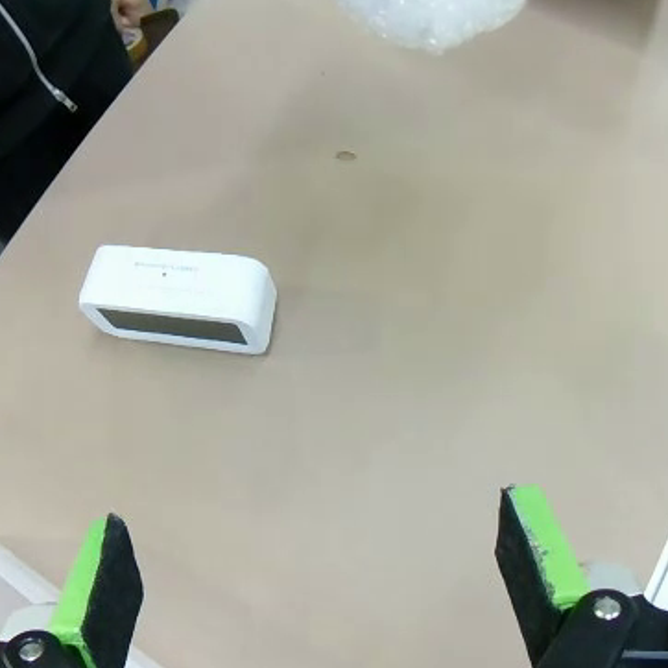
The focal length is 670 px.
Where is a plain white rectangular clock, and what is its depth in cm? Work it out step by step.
Pixel: (179, 298)
Edge pixels: (83, 284), (273, 308)
Apparent size = sqrt((273 - 83)**2 + (308 - 284)**2) = 192 px
Real size ~ 13.8 cm
Depth = focal length * real size / apparent size = 670 * 13.8 / 192 = 48.2 cm
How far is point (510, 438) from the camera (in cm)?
44.9
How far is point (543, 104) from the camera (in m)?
0.539
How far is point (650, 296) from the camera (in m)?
0.464
